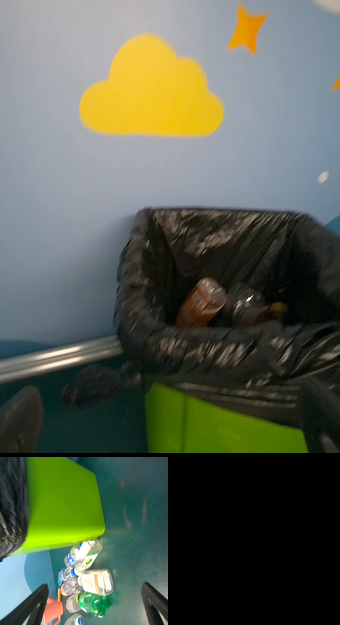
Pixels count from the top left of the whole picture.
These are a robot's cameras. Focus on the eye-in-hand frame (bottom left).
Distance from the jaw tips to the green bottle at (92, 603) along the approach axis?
Close to 11.0 centimetres.

